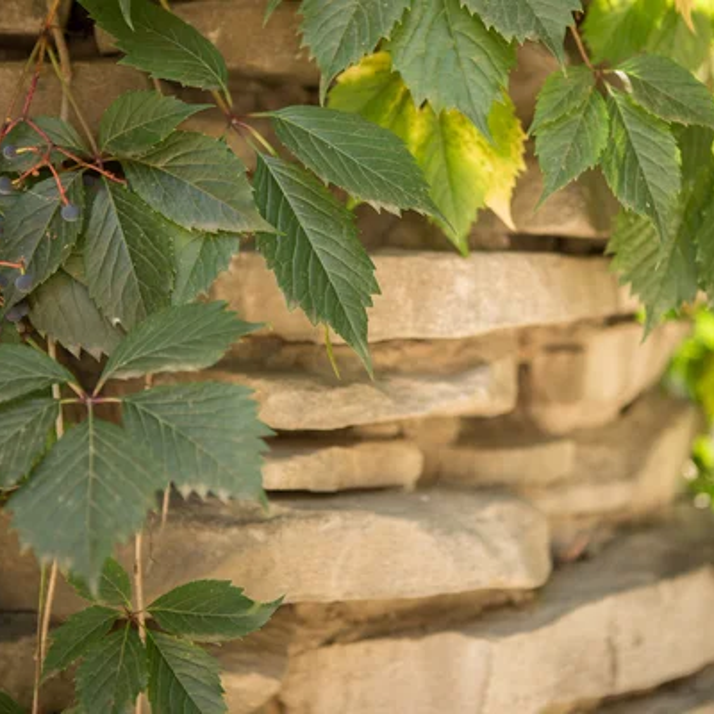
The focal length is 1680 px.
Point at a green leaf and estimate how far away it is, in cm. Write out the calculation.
Position in the image: (316, 252)
Edges: (263, 156), (370, 368)
Apparent size = √((370 − 263)² + (368 − 156)²) = 237 px
Actual size ≈ 8.5 cm
Distance = focal length × actual size ÷ apparent size = 1680 × 8.5 ÷ 237 = 60.3 cm
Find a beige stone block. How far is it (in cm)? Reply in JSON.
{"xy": [286, 550], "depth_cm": 66.9}
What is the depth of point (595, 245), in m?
0.759
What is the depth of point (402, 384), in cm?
69.8
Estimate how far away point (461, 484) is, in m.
0.737
